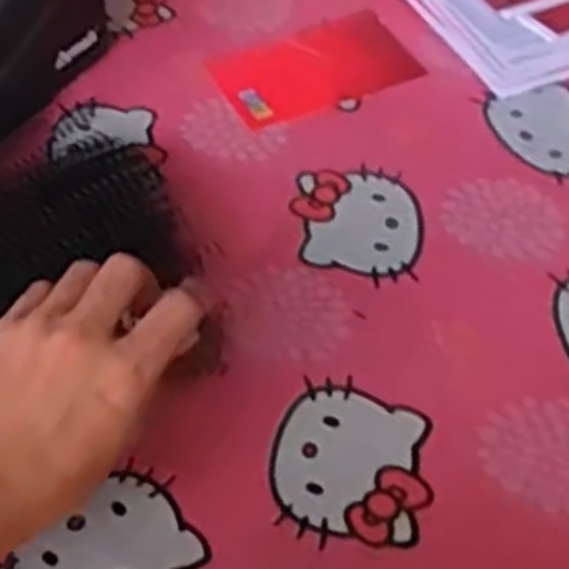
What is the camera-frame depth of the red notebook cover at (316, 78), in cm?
73.1
